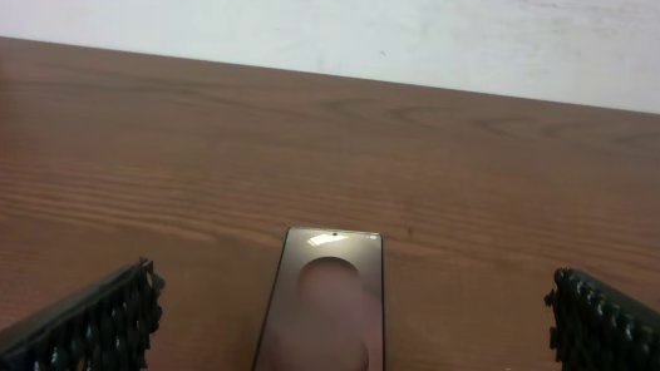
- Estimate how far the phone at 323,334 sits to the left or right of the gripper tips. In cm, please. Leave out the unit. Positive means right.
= -2.5
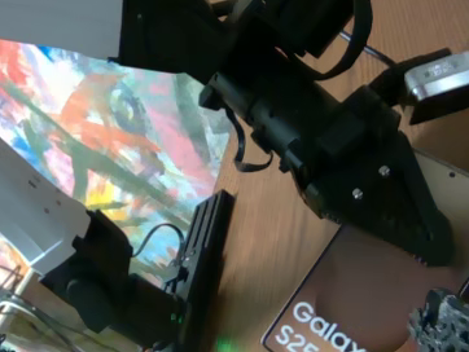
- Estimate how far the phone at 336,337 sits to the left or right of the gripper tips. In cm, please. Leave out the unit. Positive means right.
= 8.4
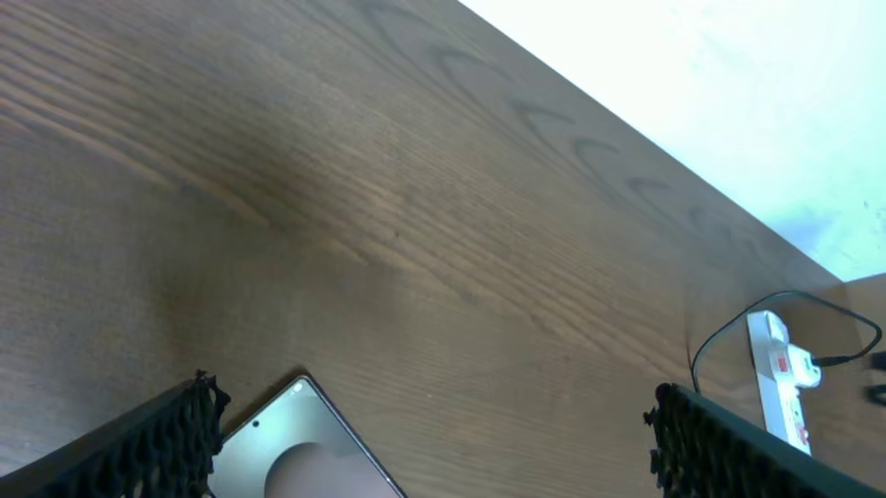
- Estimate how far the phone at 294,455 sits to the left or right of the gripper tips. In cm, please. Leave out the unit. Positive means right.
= -9.3
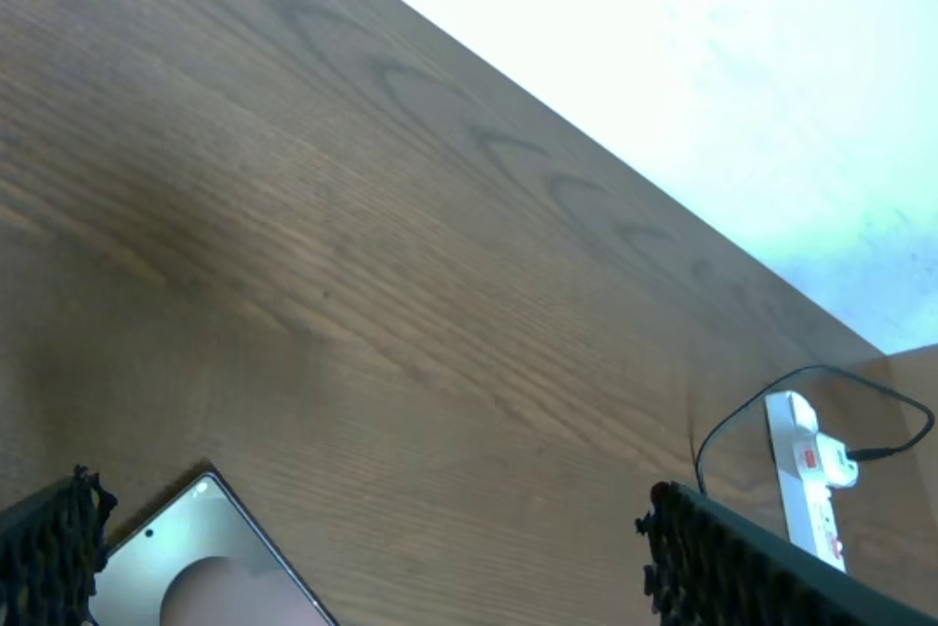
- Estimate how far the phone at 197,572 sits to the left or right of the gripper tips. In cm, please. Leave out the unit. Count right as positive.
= -9.3
